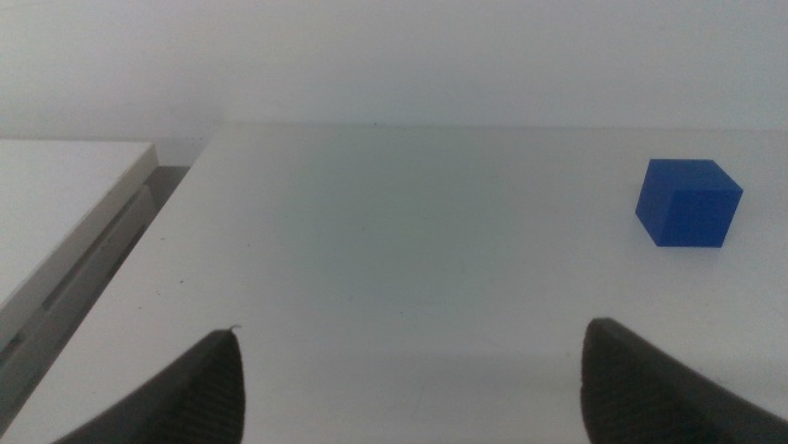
Query: am I lined up on the white slab at pixel (411,254) to within 4 centimetres
Result: No.
Query: From the wrist camera view, how far is the blue cube from the fingertips (cm)? No need to be exact. Say it as you would aloud.
Result: Thirty-five centimetres.
Query: Robot self-check: advance 38 centimetres in gripper direction; still short of the white slab at pixel (411,254)?
Result: No.
